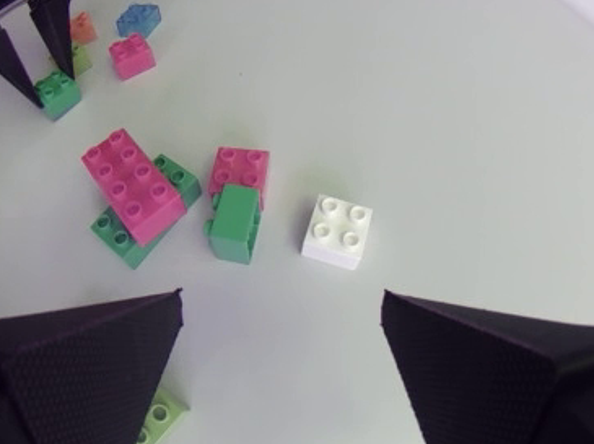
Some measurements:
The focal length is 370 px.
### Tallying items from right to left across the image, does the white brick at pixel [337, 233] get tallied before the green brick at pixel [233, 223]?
Yes.

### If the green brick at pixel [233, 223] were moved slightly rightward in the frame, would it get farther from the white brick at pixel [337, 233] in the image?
No.

